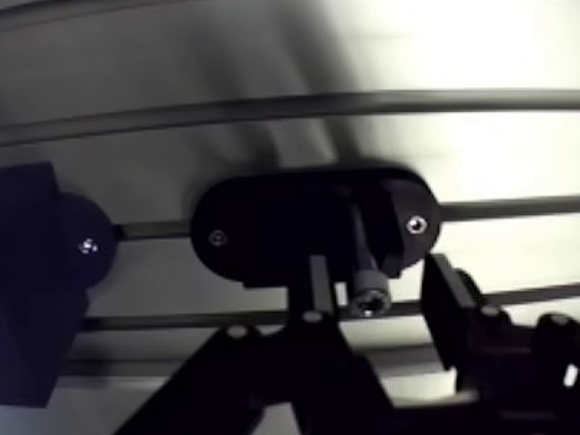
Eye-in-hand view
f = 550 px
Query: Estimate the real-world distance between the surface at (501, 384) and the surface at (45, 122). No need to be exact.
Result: Around 20 cm.
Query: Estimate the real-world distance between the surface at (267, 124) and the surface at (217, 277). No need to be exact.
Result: Around 7 cm.
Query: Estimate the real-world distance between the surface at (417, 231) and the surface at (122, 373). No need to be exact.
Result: Around 16 cm.
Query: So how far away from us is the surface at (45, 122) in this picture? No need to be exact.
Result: It's about 22 cm away.
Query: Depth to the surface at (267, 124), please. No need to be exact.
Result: About 21 cm from the camera.
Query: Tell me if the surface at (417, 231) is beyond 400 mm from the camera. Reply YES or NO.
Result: NO
